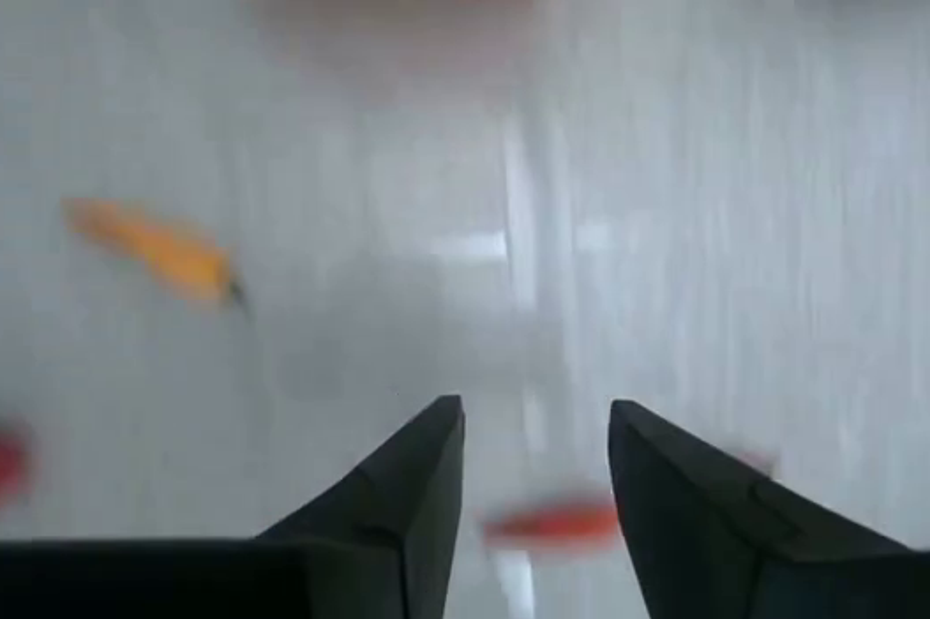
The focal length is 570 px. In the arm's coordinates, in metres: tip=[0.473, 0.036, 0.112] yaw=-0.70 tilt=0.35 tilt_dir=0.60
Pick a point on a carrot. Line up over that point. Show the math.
Carrot: pixel (156, 253)
Going straight down, the gripper lands at: (484, 362)
Error right in the image: about -0.112 m
Error up in the image: about 0.039 m
Image right, in the arm's axes = (cos(yaw), sin(yaw)) = (cos(-0.70), sin(-0.70)) = (0.765, -0.644)
Image up, in the arm's axes = (-sin(yaw), cos(yaw)) = (0.644, 0.765)
Move = error right * image right + error up * image up = -0.112 * (0.765, -0.644) + 0.039 * (0.644, 0.765) = (-0.061, 0.102) m
Target = tip + move = (0.473, 0.036) + (-0.061, 0.102) = (0.412, 0.138) m
Distance to move = sqrt((-0.061)^2 + 0.102^2) = 0.119 m
Already lined up (within 0.02 m)? 0.119 >= 0.02, so no
